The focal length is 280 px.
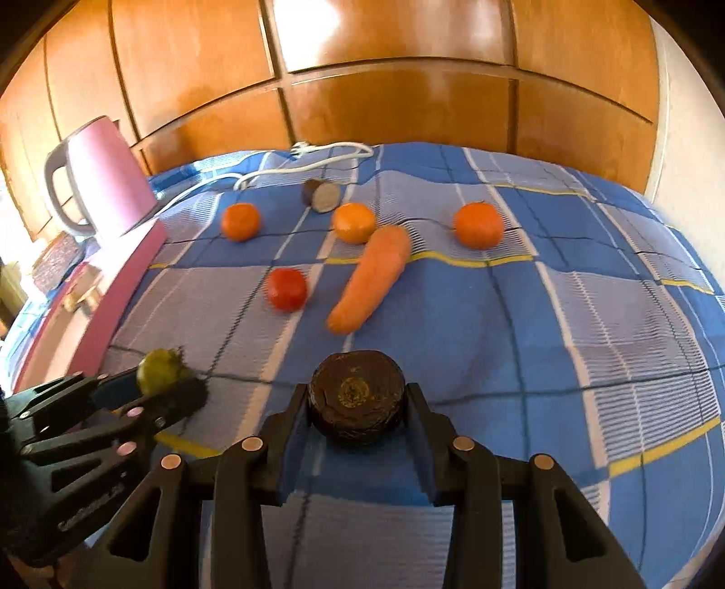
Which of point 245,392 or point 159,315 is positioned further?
point 159,315

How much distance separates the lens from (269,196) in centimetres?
30.5

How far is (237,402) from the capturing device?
0.134 m

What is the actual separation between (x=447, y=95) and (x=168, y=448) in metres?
0.542

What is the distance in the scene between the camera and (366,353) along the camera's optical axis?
116 millimetres

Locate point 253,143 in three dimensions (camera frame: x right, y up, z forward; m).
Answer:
(-0.194, 0.326, 0.428)

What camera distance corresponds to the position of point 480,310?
15.7 cm

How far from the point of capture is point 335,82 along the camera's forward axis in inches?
13.26

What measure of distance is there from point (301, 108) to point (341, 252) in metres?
0.356

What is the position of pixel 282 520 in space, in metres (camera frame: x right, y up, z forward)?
(-0.031, -0.085, 0.091)

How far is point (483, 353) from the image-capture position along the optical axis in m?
0.135

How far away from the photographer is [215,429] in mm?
123

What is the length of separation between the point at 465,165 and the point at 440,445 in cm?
37.3

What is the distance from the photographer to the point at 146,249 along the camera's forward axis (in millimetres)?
246

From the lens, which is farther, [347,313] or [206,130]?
[206,130]

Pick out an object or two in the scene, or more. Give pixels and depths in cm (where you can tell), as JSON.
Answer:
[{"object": "pink kettle", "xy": [107, 177]}, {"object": "dark brown cut beet", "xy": [356, 397], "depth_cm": 10.4}, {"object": "green tomato", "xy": [159, 365], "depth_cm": 11.8}]

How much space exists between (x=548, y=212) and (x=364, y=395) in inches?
10.94

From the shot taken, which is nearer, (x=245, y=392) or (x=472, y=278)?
(x=245, y=392)
